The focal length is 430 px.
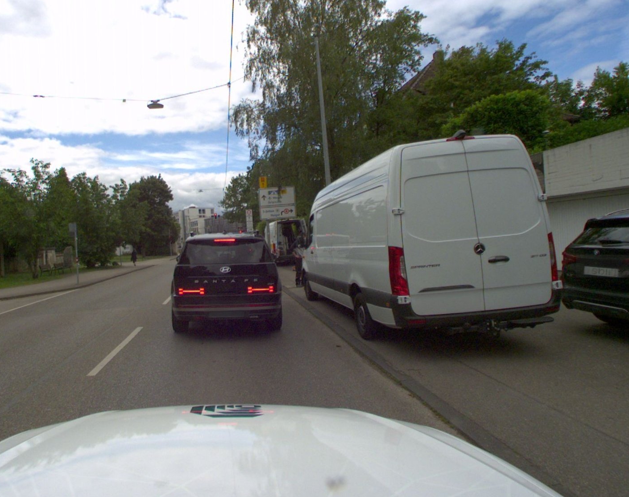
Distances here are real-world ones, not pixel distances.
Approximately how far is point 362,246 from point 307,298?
501cm

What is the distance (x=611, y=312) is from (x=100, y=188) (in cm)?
3321

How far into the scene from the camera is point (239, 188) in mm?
63261

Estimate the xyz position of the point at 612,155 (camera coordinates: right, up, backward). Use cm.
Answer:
(675, 219, -1197)

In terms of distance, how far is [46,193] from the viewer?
74.0 feet

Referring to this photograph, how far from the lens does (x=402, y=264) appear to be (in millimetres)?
5465

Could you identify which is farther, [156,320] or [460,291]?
[156,320]

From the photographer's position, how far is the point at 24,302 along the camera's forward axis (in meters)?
12.9

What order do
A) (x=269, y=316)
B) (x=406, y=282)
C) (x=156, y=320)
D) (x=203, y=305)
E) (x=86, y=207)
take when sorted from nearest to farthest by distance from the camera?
(x=406, y=282) < (x=203, y=305) < (x=269, y=316) < (x=156, y=320) < (x=86, y=207)

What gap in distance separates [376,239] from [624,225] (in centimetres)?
294

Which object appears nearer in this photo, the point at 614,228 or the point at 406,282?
the point at 406,282

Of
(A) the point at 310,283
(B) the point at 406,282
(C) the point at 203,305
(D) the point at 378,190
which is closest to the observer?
(B) the point at 406,282

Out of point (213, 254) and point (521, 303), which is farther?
point (213, 254)

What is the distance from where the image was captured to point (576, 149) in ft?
42.5

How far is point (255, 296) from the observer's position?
264 inches

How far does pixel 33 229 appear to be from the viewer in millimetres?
20959

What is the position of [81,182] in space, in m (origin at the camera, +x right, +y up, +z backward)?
(-17.29, 4.83, -29.20)

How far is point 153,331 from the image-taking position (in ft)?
23.4

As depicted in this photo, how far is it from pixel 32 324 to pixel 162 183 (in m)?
54.0

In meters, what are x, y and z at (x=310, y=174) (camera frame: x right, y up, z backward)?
(-0.37, 3.51, -21.20)

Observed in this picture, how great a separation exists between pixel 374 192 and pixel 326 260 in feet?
9.41

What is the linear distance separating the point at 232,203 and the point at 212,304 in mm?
58317

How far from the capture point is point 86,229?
101 ft
